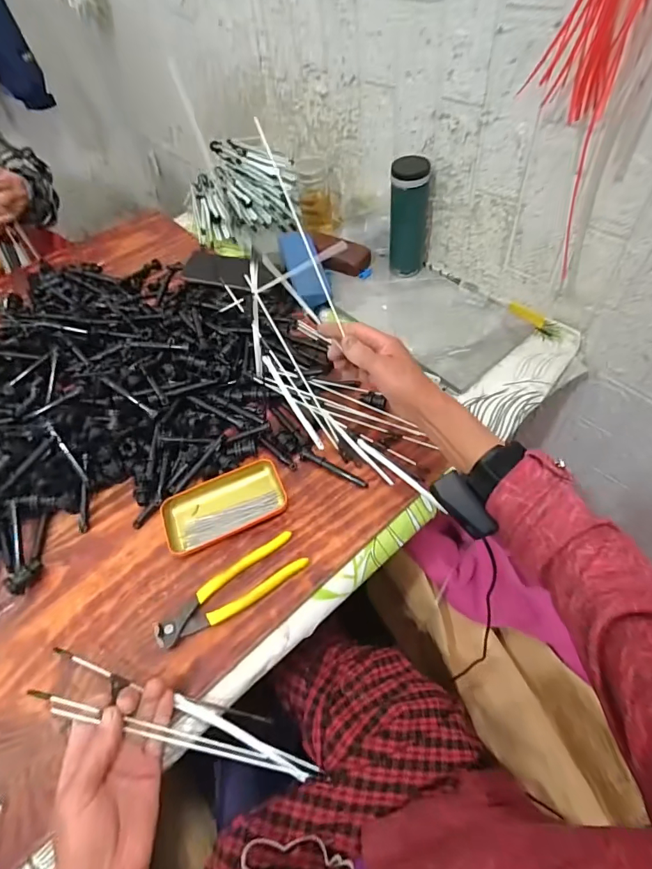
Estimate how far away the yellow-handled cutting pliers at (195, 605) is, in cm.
45.4
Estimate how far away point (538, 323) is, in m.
0.662
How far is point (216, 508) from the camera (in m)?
0.504
